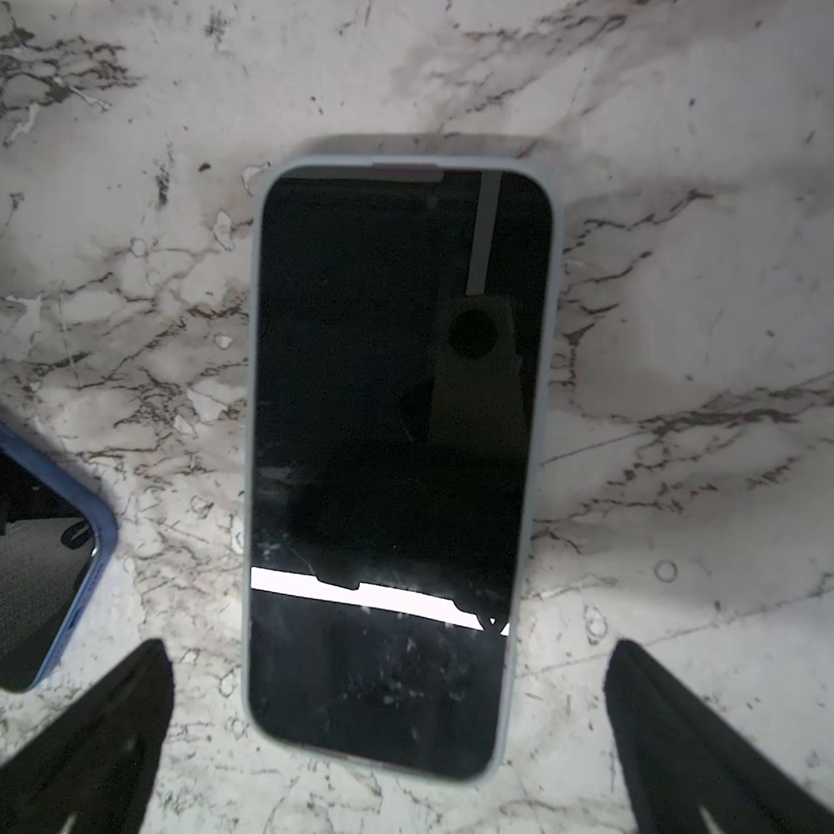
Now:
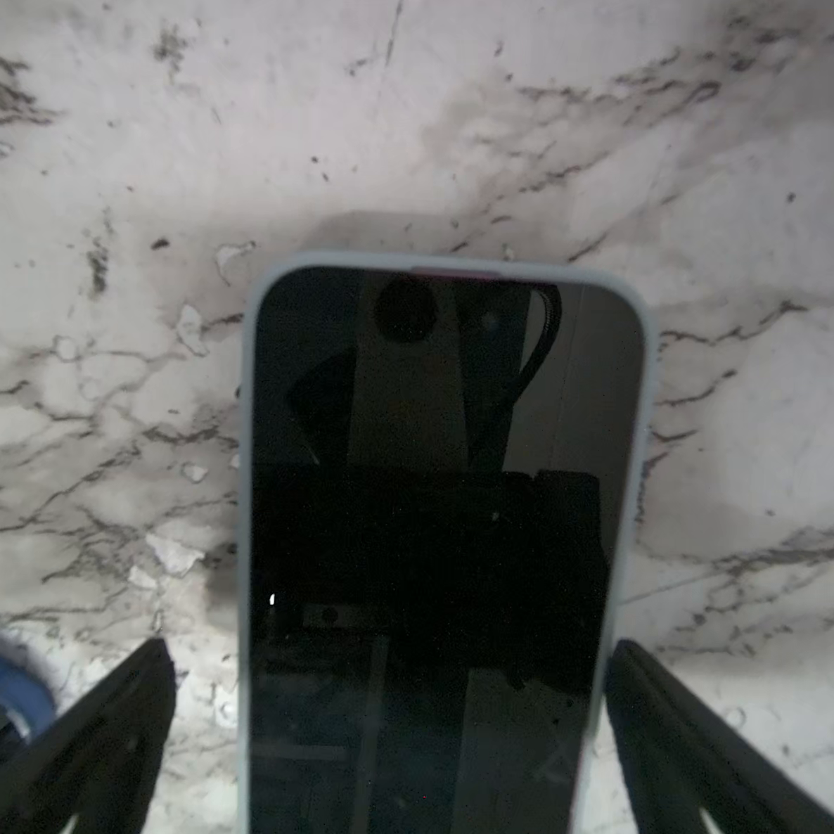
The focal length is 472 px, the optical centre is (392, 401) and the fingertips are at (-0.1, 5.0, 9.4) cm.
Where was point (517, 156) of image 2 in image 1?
[464, 85]
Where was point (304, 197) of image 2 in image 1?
[305, 127]
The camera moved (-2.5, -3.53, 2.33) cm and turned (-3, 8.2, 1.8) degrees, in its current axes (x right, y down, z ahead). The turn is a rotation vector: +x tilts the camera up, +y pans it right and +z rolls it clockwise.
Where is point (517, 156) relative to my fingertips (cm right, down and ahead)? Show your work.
Match in image 1: (464, 85)
Lens distortion: small
Corrected for the turn = (464, 85) rotated by (3, -8.2, -1.8) degrees = (387, 50)
Shift in x = 387 - 517 = -130 px
Pixels from centre = 387 - 392 = -5 px
Depth = (focal length * move right - pixels from centre * move ahead) / shift = (472 * (-2.5) - (-5) * 2.33) / (-130) = (-1180 - (-11.65)) / (-130) = -1168.35 / (-130) = 9.0 cm
Right of the camera ≈ 2.4 cm
Down from the camera ≈ -4.4 cm
Offset = (right, down, depth) - fingertips = (2.4, -4.4, 9.0) - (-0.1, 5.0, 9.4) = (2.5, -9.4, -0.4) cm
Would the fingertips close on that exact spot? no
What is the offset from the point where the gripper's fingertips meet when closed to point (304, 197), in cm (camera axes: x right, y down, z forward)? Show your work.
Match in image 1: (305, 127)
Lens distortion: small, but non-square pixels can throw off triangulation
Depth ≈ 9.2 cm
Right of the camera ≈ -1.7 cm
Down from the camera ≈ -3.7 cm
Offset = (right, down, depth) - fingertips = (-1.7, -3.7, 9.2) - (-0.1, 5.0, 9.4) = (-1.6, -8.7, -0.2) cm
Would the fingertips close on that exact spot? no
